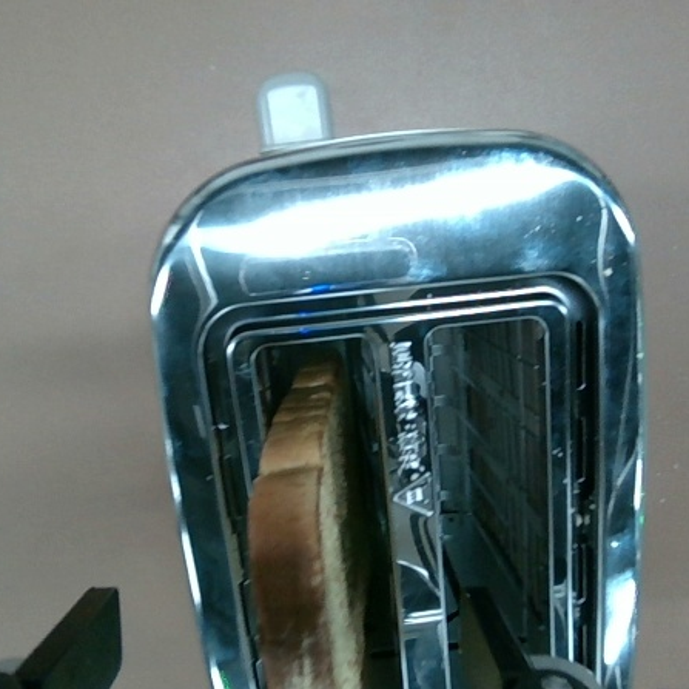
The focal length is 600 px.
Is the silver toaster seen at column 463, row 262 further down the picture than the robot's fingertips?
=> No.
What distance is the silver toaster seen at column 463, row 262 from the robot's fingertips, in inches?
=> 4.2 in.
